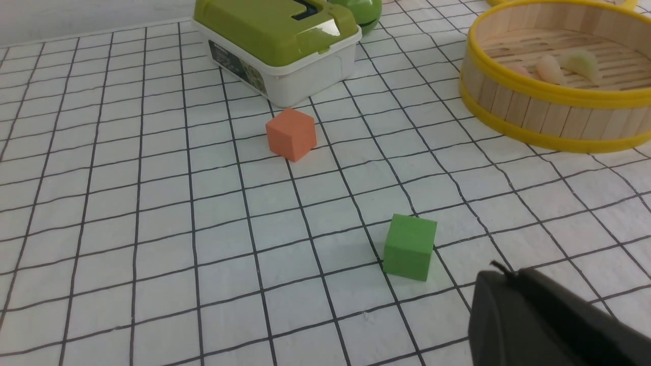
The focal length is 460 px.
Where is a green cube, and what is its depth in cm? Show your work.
Position in the image: (412, 230)
Edges: (402, 276), (415, 217)
Apparent size = sqrt((415 - 402)^2 + (276 - 217)^2) = 60 px
True size ≈ 4.7 cm
Depth = focal length * true size / apparent size = 460 * 4.7 / 60 = 36.0 cm
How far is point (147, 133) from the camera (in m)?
0.515
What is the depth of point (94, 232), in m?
0.411
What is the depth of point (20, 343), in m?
0.334
